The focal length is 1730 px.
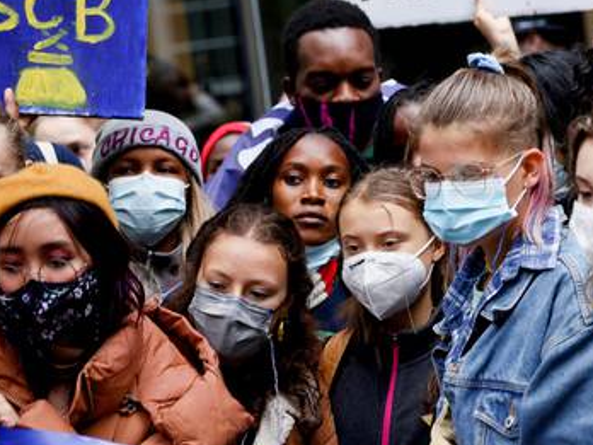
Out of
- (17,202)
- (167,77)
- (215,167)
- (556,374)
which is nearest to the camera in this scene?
(556,374)

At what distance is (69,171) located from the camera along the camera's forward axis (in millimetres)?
4473

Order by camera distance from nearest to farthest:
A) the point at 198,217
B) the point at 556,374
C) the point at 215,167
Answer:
the point at 556,374 < the point at 198,217 < the point at 215,167

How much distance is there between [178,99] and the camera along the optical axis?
11.1 m

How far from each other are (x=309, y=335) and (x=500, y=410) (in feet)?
3.64

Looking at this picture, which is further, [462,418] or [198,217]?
[198,217]

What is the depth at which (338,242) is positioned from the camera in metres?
5.60

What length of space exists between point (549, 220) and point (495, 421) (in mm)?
530

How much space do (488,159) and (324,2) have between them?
8.31 ft

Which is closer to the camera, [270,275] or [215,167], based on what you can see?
[270,275]

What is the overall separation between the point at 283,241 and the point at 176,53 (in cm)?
651

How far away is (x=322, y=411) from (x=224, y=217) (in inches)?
27.1

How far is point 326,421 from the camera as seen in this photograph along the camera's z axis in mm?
4699

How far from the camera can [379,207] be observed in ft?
15.9

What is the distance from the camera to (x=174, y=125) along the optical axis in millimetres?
6064

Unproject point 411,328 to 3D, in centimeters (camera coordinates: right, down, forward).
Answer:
(32, 29, 480)

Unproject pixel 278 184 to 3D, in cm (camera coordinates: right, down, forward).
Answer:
(-6, -12, 570)

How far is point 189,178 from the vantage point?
19.6 feet

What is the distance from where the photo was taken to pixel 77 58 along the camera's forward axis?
518cm

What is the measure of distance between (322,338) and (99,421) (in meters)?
0.99

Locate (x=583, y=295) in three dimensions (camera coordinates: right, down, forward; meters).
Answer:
(0.63, 0.16, 3.79)

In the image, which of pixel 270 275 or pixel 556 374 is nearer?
pixel 556 374

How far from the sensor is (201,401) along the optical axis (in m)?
4.28
